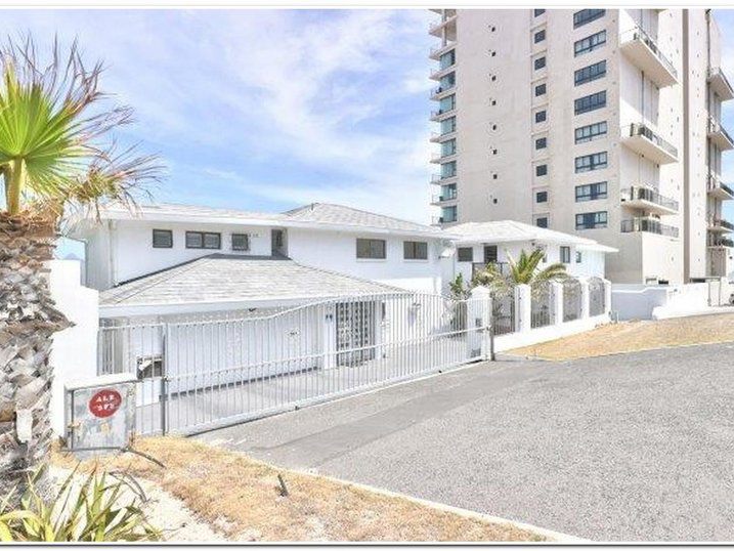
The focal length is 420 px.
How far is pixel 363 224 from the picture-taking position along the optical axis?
64.0ft

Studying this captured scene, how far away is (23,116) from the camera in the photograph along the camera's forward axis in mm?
3628

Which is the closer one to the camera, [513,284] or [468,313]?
[468,313]

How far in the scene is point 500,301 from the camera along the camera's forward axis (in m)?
17.8

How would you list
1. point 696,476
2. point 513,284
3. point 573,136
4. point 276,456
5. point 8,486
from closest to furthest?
point 8,486 → point 696,476 → point 276,456 → point 513,284 → point 573,136

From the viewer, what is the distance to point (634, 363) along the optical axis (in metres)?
12.0

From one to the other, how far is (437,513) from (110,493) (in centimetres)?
398

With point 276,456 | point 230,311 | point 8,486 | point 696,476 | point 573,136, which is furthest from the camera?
point 573,136

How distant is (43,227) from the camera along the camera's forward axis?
405 cm

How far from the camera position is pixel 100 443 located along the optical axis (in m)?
6.77

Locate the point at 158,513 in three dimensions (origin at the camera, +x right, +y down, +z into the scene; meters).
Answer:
(-2.36, 2.69, 4.85)

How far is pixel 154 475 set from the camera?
19.2 feet

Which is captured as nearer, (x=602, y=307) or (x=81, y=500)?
(x=81, y=500)

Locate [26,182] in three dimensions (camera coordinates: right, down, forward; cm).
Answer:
(-318, -86, 402)

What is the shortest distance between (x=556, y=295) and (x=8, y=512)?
63.2ft

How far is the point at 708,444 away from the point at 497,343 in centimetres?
938

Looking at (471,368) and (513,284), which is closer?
(471,368)

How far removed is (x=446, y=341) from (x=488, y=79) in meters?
39.1

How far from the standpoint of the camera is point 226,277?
14103 mm

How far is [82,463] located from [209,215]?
34.5 ft

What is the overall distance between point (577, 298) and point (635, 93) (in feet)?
82.9

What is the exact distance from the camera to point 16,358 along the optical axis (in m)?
3.87

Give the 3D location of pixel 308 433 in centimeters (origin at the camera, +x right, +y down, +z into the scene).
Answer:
(-112, 305, 820)
